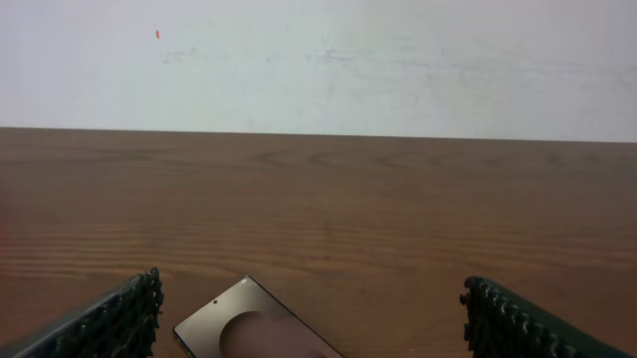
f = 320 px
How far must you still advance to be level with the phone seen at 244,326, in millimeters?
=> 106 millimeters
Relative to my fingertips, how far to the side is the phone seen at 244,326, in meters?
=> left: 0.060 meters
